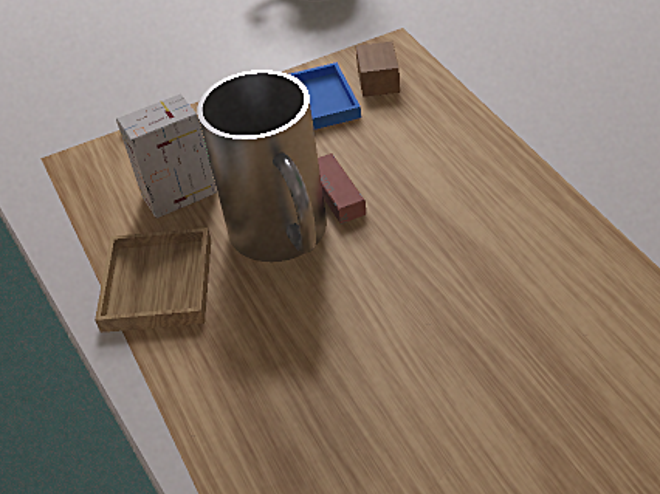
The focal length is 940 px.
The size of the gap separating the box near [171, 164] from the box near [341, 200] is 6.8cm.
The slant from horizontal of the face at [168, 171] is 90 deg.
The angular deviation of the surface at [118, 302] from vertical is 90 deg.
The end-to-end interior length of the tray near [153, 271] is 6.9cm.
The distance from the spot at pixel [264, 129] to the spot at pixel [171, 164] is 7.1cm.
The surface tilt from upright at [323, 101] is 90 deg.
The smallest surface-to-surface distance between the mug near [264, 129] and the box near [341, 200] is 0.5cm.
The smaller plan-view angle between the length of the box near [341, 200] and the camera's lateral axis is 67 deg.
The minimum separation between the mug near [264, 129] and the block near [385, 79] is 12.1cm.
